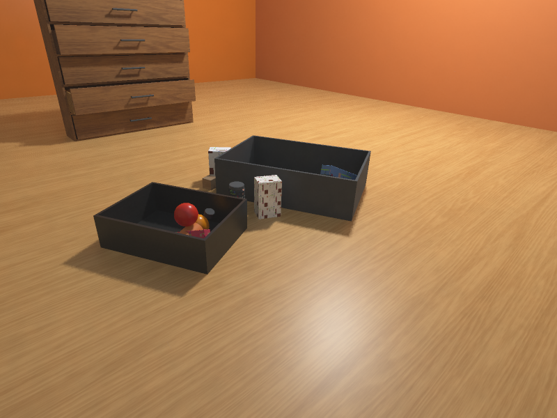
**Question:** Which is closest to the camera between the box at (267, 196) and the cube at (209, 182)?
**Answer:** box

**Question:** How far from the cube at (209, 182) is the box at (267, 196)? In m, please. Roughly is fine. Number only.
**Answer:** 0.4

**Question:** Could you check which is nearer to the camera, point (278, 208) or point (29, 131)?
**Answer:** point (278, 208)

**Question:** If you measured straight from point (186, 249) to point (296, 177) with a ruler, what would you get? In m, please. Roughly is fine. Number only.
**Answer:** 0.5

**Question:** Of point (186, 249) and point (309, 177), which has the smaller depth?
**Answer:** point (186, 249)

